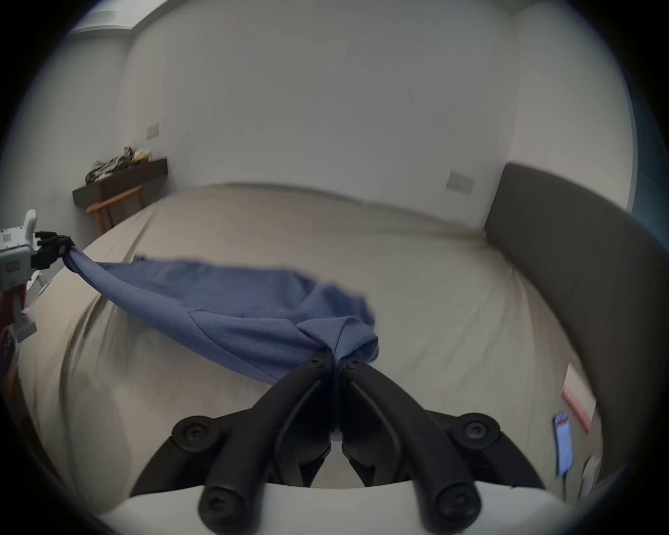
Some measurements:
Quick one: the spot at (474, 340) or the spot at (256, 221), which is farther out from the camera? the spot at (256, 221)
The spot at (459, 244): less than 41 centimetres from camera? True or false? false
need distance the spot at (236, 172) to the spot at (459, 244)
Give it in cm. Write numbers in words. one hundred thirty-two centimetres
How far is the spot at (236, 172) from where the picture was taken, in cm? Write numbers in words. one hundred six centimetres
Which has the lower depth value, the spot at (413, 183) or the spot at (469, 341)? the spot at (469, 341)
